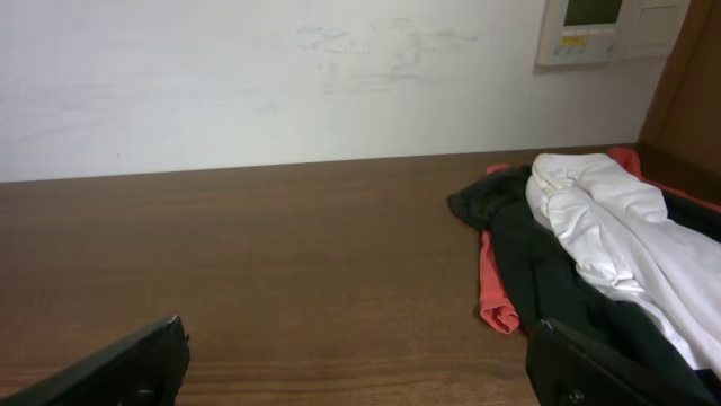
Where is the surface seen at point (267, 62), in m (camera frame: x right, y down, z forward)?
(-0.134, -0.208, 0.545)

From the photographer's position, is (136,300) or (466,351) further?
(136,300)

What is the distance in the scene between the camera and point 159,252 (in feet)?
1.382

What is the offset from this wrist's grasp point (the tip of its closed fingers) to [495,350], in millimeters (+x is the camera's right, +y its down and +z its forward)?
(109, 83, 193)

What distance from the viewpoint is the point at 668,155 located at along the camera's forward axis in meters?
0.609

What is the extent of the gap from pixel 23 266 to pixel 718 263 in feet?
2.245

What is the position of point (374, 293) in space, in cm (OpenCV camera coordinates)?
(1.6, 8.8, 34.8)

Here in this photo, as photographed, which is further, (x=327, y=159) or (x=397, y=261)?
(x=327, y=159)

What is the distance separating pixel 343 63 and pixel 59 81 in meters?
0.421

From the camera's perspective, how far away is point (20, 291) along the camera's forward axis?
37.1 cm

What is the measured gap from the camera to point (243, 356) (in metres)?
0.293

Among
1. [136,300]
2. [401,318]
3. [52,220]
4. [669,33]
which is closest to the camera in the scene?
[401,318]

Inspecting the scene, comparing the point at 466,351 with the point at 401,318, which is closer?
the point at 466,351

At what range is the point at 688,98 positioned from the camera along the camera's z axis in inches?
23.14

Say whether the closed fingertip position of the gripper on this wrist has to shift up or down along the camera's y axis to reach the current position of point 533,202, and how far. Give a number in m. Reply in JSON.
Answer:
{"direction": "up", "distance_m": 0.034}

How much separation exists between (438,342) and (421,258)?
0.353 ft

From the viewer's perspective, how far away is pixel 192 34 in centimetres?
51.9

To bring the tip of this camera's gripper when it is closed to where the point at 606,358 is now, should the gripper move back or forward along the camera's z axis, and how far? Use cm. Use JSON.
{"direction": "back", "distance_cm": 2.5}

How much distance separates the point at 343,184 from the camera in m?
0.551

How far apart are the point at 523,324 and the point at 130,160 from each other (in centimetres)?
62.0

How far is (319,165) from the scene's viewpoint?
2.012 feet

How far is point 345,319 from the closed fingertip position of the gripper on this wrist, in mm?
238

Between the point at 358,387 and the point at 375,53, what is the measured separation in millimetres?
459

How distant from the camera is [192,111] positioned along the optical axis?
0.571 meters

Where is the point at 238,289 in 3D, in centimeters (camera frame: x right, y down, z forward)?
(-11.8, 8.7, 36.1)

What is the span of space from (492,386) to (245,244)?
0.966ft

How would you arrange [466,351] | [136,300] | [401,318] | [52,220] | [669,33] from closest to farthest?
[466,351], [401,318], [136,300], [52,220], [669,33]
